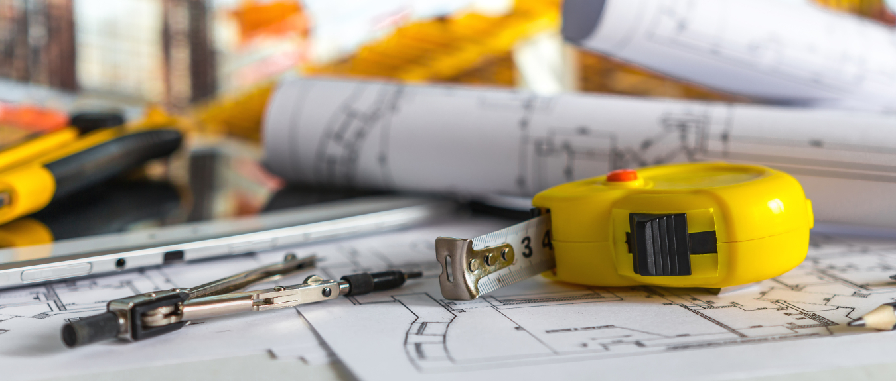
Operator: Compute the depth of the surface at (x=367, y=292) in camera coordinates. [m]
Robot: 0.236 m
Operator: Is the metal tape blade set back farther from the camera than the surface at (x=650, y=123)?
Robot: nope
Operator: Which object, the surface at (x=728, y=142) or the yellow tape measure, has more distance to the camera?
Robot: the surface at (x=728, y=142)
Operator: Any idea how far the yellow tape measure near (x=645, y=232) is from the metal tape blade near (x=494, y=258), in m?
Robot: 0.040 m
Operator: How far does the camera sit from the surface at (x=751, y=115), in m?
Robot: 0.306 m
